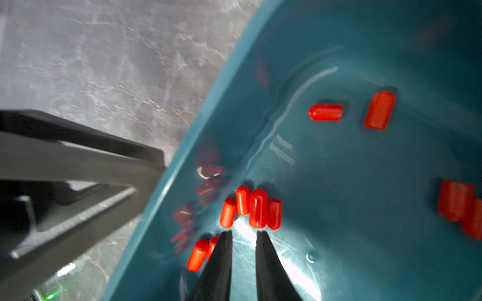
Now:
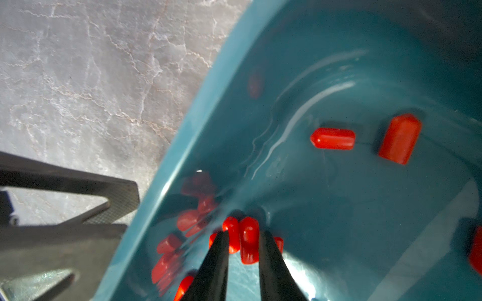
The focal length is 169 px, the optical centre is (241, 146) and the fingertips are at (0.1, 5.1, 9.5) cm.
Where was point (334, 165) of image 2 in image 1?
[326, 134]
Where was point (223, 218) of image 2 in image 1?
[234, 185]
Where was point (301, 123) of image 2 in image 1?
[300, 101]
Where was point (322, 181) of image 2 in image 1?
[318, 149]
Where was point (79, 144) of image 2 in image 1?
[109, 129]
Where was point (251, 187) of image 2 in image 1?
[259, 158]
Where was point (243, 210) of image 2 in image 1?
[251, 178]
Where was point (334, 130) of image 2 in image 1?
[326, 105]
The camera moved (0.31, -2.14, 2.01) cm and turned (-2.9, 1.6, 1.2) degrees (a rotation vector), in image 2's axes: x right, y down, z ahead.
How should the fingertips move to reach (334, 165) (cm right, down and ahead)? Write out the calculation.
Match in image 1: (326, 134)
Lens distortion: small
Without the rotation = (326, 134) rotated by (2.9, -1.6, -1.2) degrees = (320, 124)
Parallax in y = 124 − 165 = -41 px
Pixels from centre = 124 − 146 = -22 px
Depth = (focal length × move down − pixels from centre × move ahead) ÷ parallax = (169 × (-2.14) − (-22) × 2.01) ÷ (-41) = (-361.66 − (-44.22)) ÷ (-41) = -317.44 ÷ (-41) = 7.7 cm
Right of the camera = (x − centre x) × depth ÷ focal length = (334 − 241) × 7.7 ÷ 169 = 4.2 cm
Down from the camera = (y − centre y) × depth ÷ focal length = (165 − 146) × 7.7 ÷ 169 = 0.9 cm
From the fingertips = (right, down, depth) − fingertips = (4.2, 0.9, 7.7) − (0.1, 5.1, 9.5) = (4.1, -4.2, -1.8) cm
Is that point where the fingertips would close? no
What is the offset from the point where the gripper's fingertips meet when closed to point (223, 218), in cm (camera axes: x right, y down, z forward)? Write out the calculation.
Match in image 1: (234, 185)
Lens distortion: small
Without the rotation = (234, 185) rotated by (2.9, -1.6, -1.2) degrees = (230, 176)
Parallax in y = 176 − 218 = -42 px
Pixels from centre = 176 − 146 = 30 px
Depth = (focal length × move down − pixels from centre × move ahead) ÷ parallax = (169 × (-2.14) − 30 × 2.01) ÷ (-42) = (-361.66 − 60.3) ÷ (-42) = -421.96 ÷ (-42) = 10.0 cm
Right of the camera ≈ -1.1 cm
Down from the camera ≈ 4.0 cm
From the fingertips = (right, down, depth) − fingertips = (-1.1, 4.0, 10.0) − (0.1, 5.1, 9.5) = (-1.2, -1.1, 0.5) cm
Is that point where the fingertips would close? maybe
